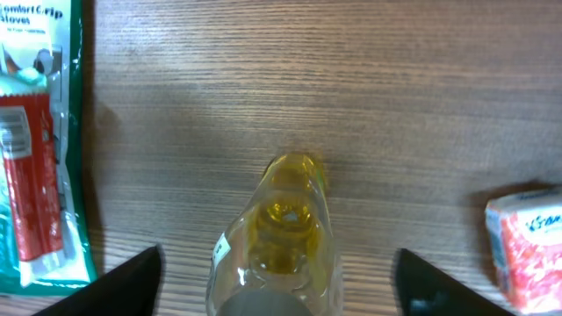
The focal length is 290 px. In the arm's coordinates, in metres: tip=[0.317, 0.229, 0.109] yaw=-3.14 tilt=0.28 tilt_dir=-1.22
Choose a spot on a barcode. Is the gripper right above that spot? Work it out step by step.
Barcode: at (14, 125)
Spot straight below the gripper: (294, 177)
Gap right in the image ≈ -0.174 m
Gap up in the image ≈ 0.039 m
Image right, in the arm's axes = (cos(yaw), sin(yaw)) = (cos(-3.14), sin(-3.14)) = (-1.000, -0.002)
Image up, in the arm's axes = (-sin(yaw), cos(yaw)) = (0.002, -1.000)
Move = gap right * image right + gap up * image up = -0.174 * (-1.000, -0.002) + 0.039 * (0.002, -1.000) = (0.174, -0.039) m
Goal = tip + move = (0.317, 0.229) + (0.174, -0.039) = (0.491, 0.190) m
Length of the move = sqrt(0.174^2 + (-0.039)^2) = 0.178 m
Lined up (within 0.02 m)? 0.178 >= 0.02, so no
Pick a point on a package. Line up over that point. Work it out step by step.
Package: at (523, 214)
Spot straight below the gripper: (294, 177)
Gap right in the image ≈ 0.142 m
Gap up in the image ≈ -0.012 m
Image right, in the arm's axes = (cos(yaw), sin(yaw)) = (cos(-3.14), sin(-3.14)) = (-1.000, -0.002)
Image up, in the arm's axes = (-sin(yaw), cos(yaw)) = (0.002, -1.000)
Move = gap right * image right + gap up * image up = 0.142 * (-1.000, -0.002) + (-0.012) * (0.002, -1.000) = (-0.142, 0.012) m
Goal = tip + move = (0.317, 0.229) + (-0.142, 0.012) = (0.175, 0.241) m
Length of the move = sqrt((-0.142)^2 + 0.012^2) = 0.143 m
Already lined up (within 0.02 m)? 0.143 >= 0.02, so no
